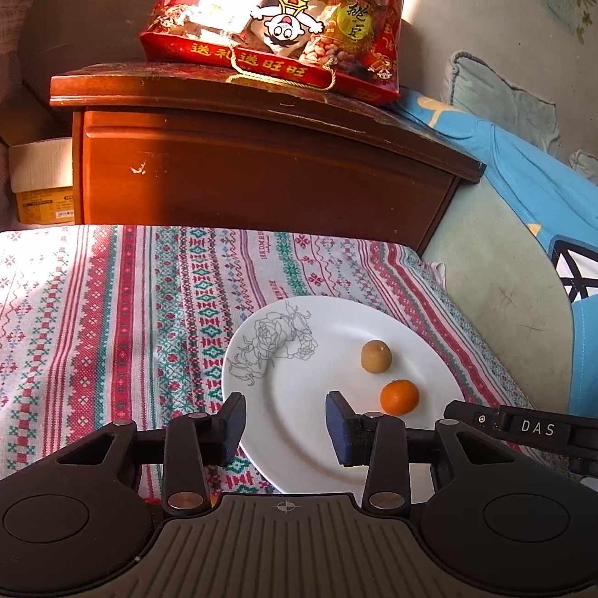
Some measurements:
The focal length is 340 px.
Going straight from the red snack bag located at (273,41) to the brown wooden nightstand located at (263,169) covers 242 millimeters.
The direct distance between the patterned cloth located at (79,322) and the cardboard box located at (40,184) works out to 287 millimeters.
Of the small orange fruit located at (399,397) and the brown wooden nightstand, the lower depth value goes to the small orange fruit.
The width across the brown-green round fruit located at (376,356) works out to 27 millimeters.
